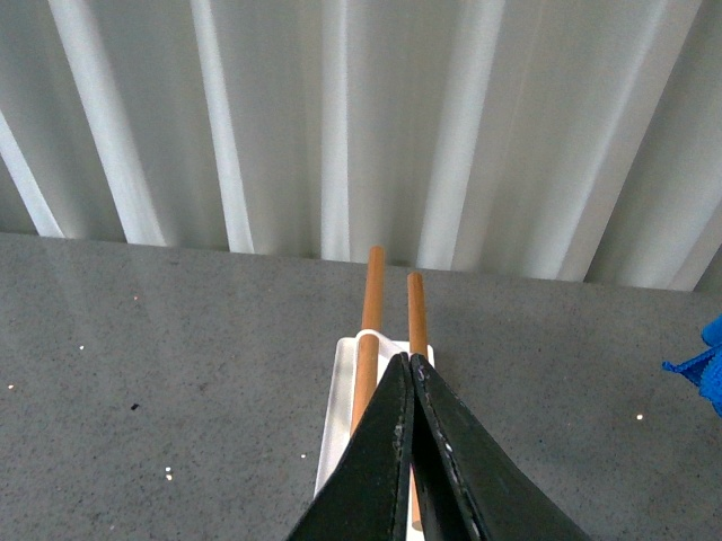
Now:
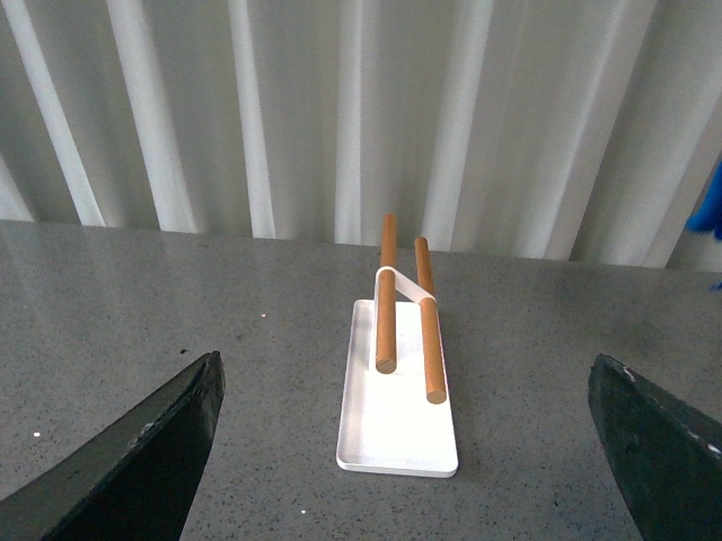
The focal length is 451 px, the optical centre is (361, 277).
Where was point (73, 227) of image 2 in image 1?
[27, 238]
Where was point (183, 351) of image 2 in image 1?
[134, 406]
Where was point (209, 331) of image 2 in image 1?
[167, 379]
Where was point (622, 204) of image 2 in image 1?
[648, 220]
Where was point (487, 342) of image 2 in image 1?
[491, 393]
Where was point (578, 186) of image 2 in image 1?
[600, 201]
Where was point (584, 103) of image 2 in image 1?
[614, 107]
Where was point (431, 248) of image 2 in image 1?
[429, 267]
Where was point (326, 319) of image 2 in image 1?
[305, 362]
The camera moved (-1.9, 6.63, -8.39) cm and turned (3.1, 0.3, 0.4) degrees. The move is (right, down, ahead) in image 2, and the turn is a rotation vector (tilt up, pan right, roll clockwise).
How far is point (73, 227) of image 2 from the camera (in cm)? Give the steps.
Same point in image 1: (27, 238)
Lens distortion: small
Corrected for the turn = (27, 238) rotated by (-3.1, -0.3, -0.4) degrees = (24, 265)
Parallax in x = 24 - 73 = -49 px
Pixels from centre = 24 - 361 = -337 px
Depth = (focal length · move right - pixels from centre · move ahead) / parallax = (451 · (-1.9) - (-337) · (-8.39)) / (-49) = (-856.9 - 2827.43) / (-49) = -3684.33 / (-49) = 75.2 cm
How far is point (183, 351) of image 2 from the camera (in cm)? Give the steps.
Same point in image 1: (134, 406)
Lens distortion: small
Corrected for the turn = (134, 406) rotated by (-3.1, -0.3, -0.4) degrees = (128, 435)
Parallax in y = 435 - 351 = 84 px
Pixels from centre = 435 - 277 = 158 px
Depth = (focal length · move down - pixels from centre · move ahead) / parallax = (451 · 6.63 - 158 · (-8.39)) / 84 = (2990.13 - (-1325.62)) / 84 = 4315.75 / 84 = 51.4 cm
